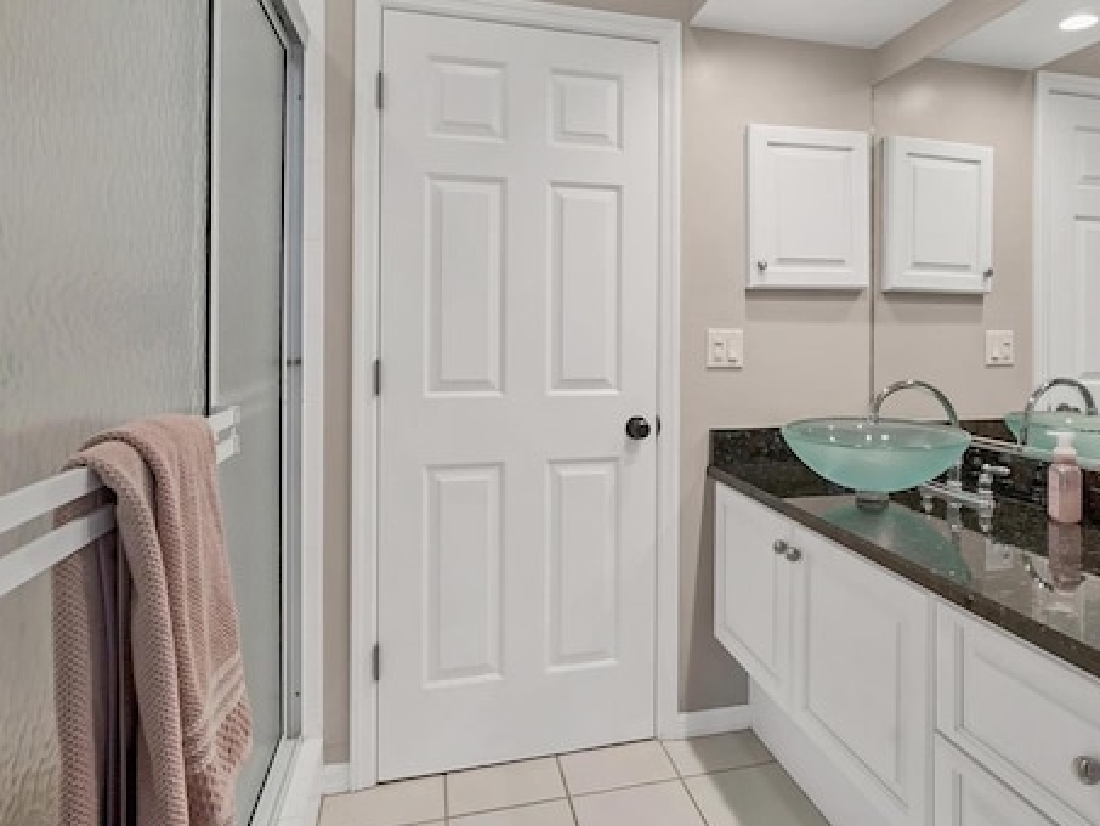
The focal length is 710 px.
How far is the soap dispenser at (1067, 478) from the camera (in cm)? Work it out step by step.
Endpoints: (1065, 432), (1065, 525)
Real size: about 20.0 cm
Apparent size = 525 - 432 = 93 px
Depth = focal length * real size / apparent size = 710 * 20.0 / 93 = 152.7 cm
